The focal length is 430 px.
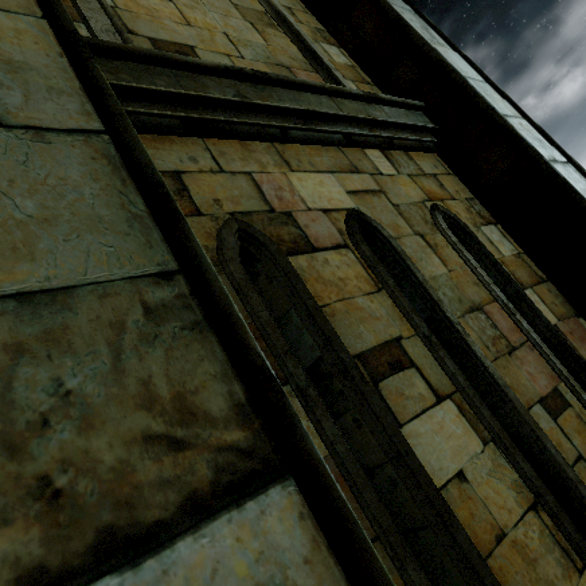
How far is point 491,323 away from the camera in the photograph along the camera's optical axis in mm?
2839

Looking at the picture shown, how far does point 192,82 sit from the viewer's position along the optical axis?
2.51 meters

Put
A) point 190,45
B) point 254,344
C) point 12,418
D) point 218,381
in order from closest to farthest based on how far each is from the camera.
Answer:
point 12,418 < point 218,381 < point 254,344 < point 190,45

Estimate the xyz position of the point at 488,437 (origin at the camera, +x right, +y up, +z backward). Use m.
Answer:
(0.95, -0.71, -2.15)

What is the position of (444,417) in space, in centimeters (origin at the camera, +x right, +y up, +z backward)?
(71, -60, -208)

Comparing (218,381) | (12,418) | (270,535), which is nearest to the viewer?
(12,418)

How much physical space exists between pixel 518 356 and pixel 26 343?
2.74 metres

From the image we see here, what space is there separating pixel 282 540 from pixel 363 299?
1633 millimetres

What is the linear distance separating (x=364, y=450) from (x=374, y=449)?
0.18 feet

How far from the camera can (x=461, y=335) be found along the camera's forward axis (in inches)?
99.4

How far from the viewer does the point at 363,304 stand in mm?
2302

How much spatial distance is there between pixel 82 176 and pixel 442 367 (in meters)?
1.90

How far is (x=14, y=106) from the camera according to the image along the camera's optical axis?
1.16 m

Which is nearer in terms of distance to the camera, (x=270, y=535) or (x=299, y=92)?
(x=270, y=535)

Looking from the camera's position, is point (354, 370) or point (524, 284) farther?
point (524, 284)

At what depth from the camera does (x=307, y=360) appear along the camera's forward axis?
202 cm

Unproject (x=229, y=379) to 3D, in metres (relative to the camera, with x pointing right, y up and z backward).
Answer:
(-0.15, -0.20, -0.97)

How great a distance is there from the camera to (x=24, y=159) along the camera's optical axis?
3.50 ft

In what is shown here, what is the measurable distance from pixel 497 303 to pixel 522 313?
11.6 inches

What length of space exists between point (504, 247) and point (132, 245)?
3.37 metres

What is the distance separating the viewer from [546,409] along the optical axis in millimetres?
2551

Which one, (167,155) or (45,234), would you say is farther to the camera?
(167,155)

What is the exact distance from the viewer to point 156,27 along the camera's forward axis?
10.00 feet
